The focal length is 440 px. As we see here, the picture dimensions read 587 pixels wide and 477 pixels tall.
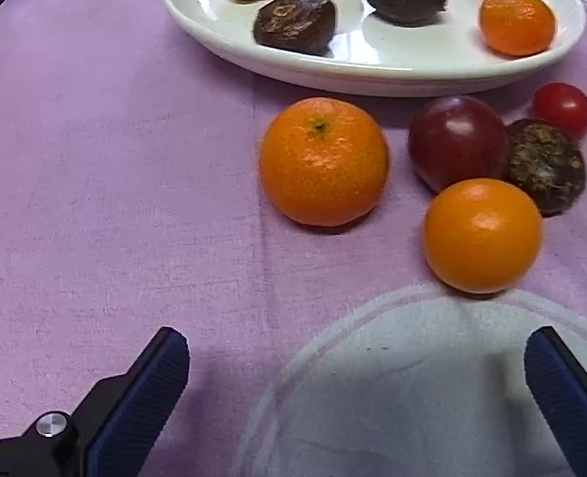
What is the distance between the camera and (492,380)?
0.125m

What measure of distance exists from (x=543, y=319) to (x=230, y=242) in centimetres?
11.4

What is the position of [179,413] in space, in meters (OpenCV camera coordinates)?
(-0.036, 0.054, 0.127)

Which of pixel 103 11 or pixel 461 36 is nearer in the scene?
pixel 461 36

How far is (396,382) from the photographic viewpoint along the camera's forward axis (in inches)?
5.02

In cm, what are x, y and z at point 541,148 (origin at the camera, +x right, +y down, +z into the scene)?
(9.6, -3.5, 15.1)

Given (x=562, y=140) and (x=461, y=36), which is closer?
(x=562, y=140)

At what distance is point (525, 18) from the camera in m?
0.180

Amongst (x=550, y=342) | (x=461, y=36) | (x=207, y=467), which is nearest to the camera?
(x=550, y=342)

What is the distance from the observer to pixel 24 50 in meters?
0.250

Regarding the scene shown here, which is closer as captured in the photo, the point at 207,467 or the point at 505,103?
the point at 207,467

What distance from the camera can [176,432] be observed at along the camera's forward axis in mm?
124

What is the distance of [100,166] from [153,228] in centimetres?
4.7

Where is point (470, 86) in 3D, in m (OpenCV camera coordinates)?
(0.074, -0.064, 0.169)

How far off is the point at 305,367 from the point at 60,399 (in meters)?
0.085

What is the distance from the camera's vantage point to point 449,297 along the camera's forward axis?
0.463 ft

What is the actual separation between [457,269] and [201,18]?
0.196 meters

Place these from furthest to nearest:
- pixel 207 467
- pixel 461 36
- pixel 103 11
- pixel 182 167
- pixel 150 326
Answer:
pixel 103 11, pixel 461 36, pixel 182 167, pixel 150 326, pixel 207 467

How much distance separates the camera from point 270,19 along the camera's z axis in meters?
0.196

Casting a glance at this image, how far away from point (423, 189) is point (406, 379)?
0.247 ft

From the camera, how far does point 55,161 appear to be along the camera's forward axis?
188 millimetres

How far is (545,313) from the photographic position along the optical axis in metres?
0.134

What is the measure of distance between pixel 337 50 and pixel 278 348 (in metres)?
0.151
